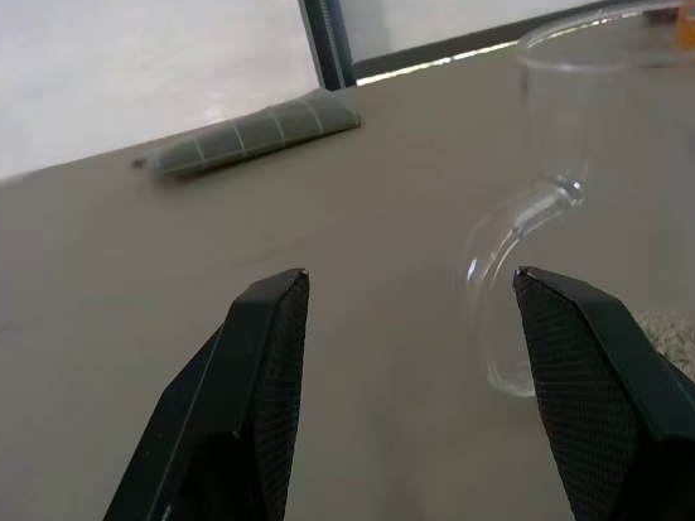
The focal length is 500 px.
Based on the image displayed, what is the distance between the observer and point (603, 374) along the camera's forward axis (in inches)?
2.54

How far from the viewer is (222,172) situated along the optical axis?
0.49 meters

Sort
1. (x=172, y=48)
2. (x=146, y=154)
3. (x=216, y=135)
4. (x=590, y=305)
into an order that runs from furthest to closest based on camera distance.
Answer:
(x=172, y=48)
(x=146, y=154)
(x=216, y=135)
(x=590, y=305)

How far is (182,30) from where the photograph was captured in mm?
758

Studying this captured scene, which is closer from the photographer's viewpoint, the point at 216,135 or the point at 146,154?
the point at 216,135

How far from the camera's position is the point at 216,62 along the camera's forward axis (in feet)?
2.57

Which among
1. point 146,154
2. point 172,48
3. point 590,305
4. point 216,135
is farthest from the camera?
point 172,48

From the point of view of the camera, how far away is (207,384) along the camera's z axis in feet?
0.22

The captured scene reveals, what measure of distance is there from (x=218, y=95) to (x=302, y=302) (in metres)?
0.78

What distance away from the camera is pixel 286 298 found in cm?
8.2

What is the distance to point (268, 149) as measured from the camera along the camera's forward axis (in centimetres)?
47.2

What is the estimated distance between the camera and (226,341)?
72mm

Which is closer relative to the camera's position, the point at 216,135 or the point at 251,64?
the point at 216,135

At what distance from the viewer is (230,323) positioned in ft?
0.25

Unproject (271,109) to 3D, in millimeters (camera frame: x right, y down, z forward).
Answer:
(-74, -150, 497)

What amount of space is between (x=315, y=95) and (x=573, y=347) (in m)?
0.48

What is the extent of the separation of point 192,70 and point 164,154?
0.38 metres

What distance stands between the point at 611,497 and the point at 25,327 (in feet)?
1.13

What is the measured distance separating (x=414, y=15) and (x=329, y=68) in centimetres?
16.0

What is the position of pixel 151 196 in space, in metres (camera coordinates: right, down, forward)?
(-0.184, -0.061, 0.478)

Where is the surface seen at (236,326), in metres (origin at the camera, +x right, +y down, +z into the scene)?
(-0.016, 0.010, 0.074)

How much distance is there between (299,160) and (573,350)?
416 mm

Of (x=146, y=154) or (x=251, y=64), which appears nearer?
(x=146, y=154)
